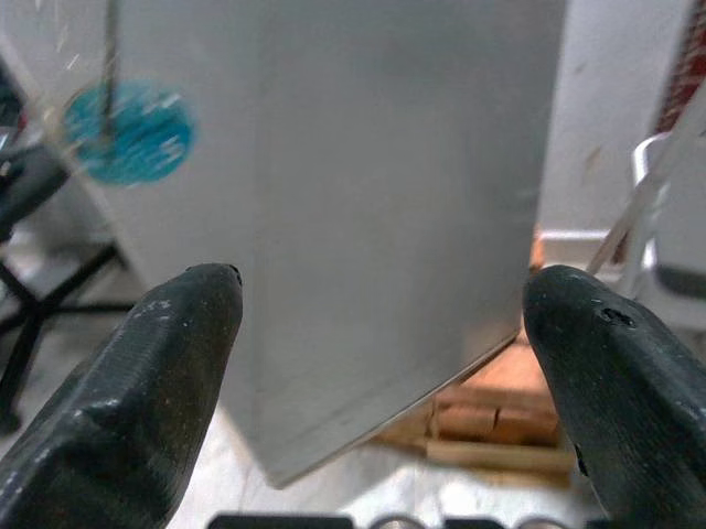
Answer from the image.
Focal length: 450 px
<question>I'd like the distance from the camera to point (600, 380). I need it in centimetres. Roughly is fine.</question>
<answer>7cm</answer>
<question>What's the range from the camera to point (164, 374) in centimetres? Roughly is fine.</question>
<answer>6cm</answer>
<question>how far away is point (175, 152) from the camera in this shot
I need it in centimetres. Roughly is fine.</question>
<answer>28cm</answer>
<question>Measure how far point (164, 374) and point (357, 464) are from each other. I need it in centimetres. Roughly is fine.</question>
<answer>85cm</answer>
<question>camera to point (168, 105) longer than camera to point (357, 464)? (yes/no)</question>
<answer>no</answer>
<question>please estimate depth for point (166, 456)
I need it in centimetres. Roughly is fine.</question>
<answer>7cm</answer>
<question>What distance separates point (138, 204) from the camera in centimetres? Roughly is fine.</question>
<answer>28cm</answer>
